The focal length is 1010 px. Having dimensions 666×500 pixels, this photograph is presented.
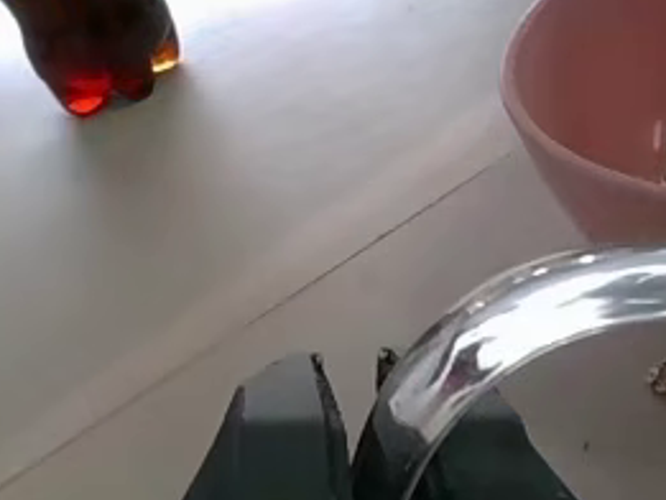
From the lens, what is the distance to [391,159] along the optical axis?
0.31m

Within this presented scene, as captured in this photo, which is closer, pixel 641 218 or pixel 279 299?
pixel 641 218

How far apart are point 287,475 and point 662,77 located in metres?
0.20

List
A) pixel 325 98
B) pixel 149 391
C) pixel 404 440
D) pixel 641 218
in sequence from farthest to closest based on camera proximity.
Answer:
pixel 325 98, pixel 149 391, pixel 641 218, pixel 404 440

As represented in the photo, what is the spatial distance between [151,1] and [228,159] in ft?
0.32

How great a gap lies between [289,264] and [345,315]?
1.29 inches

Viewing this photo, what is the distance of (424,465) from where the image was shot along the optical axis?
0.246 feet

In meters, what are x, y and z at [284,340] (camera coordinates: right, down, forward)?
(-0.012, 0.023, 0.258)

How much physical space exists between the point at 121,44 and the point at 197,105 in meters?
0.04

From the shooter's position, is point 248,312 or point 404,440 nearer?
point 404,440

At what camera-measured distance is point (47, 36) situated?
39.5 cm

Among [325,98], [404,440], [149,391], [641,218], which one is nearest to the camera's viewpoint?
[404,440]

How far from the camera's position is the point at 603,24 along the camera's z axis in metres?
0.24

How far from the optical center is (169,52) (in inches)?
16.52

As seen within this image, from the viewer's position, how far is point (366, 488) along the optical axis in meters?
0.08

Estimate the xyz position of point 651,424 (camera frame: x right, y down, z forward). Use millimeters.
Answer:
(61, 34, 197)

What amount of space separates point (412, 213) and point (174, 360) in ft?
0.26

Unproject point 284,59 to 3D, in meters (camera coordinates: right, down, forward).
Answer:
(-0.019, -0.075, 0.400)

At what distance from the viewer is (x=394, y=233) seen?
28.0cm

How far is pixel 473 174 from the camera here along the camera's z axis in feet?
0.95

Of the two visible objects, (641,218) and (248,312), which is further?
(248,312)

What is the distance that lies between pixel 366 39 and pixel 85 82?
0.12 meters

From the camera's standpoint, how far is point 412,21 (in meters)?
0.39
